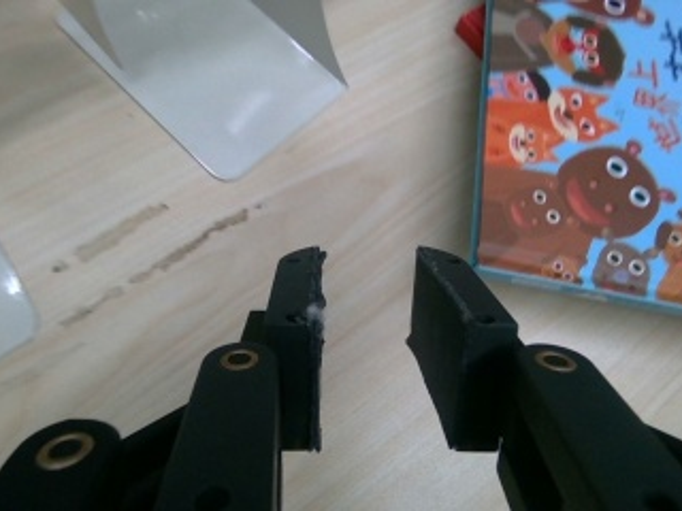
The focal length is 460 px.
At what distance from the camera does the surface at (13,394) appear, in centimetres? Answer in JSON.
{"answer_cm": 17.9}
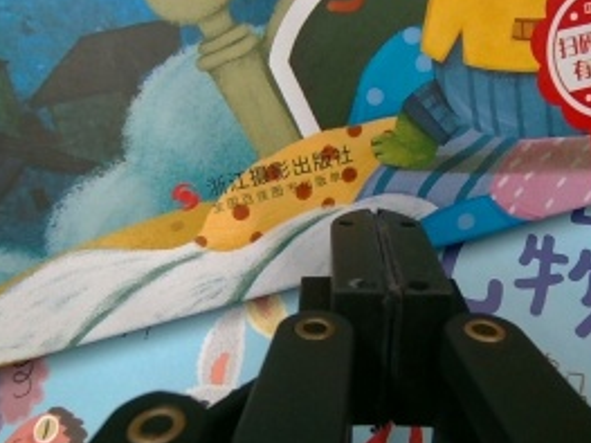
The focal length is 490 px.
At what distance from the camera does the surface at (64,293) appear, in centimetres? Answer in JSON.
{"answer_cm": 10.7}
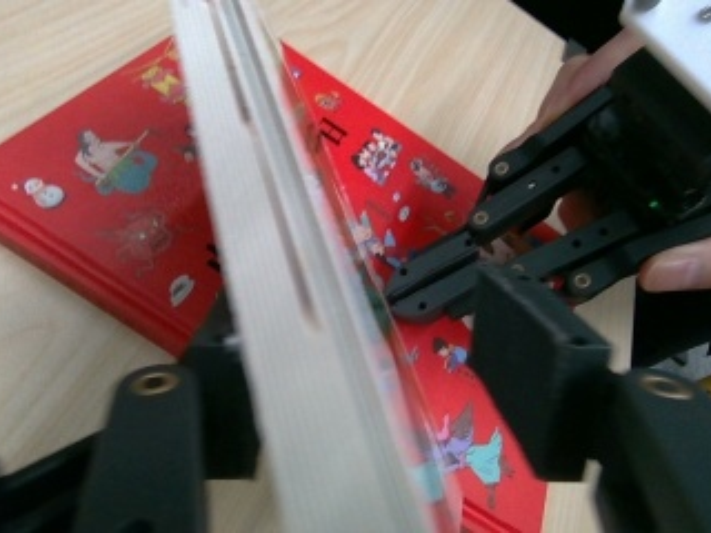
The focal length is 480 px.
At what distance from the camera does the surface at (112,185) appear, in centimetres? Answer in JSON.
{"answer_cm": 17.7}
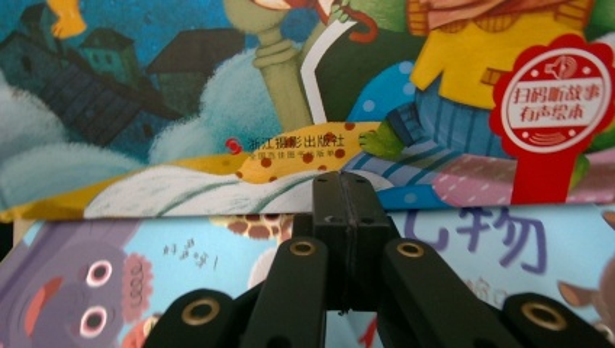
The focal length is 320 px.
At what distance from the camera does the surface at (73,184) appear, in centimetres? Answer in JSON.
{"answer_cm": 11.9}
